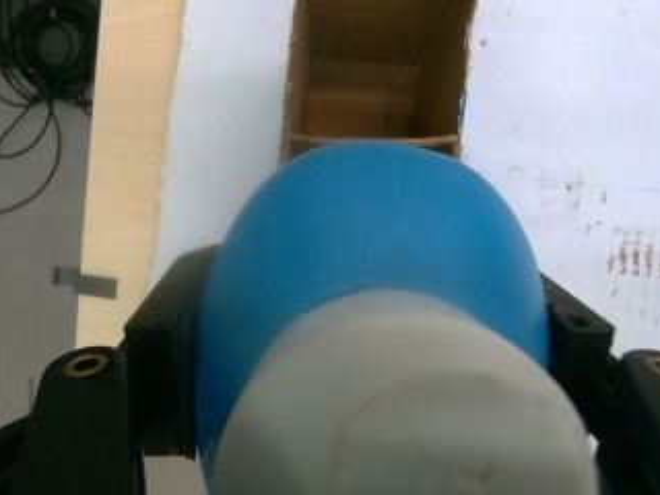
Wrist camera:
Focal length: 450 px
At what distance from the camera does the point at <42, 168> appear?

96.3 cm

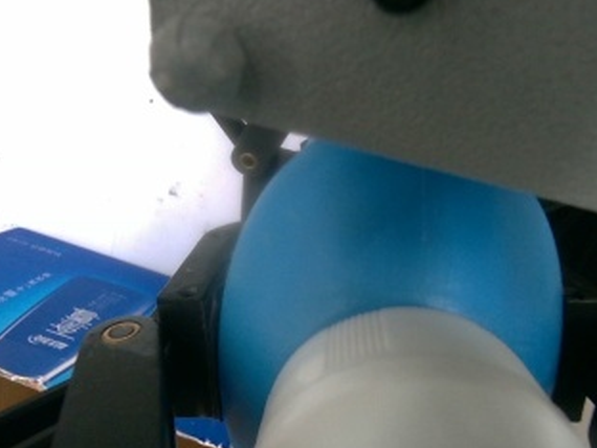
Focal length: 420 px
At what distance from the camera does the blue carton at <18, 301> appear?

28.4 cm

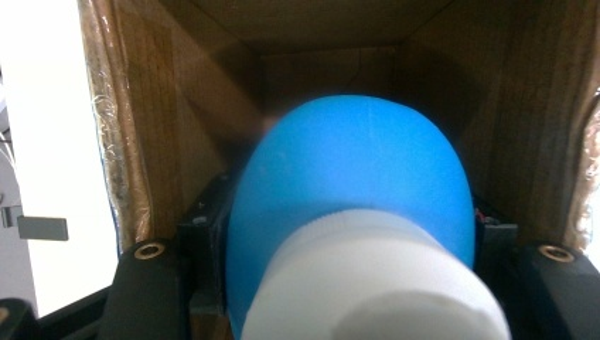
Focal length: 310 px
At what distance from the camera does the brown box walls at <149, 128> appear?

6.8 cm

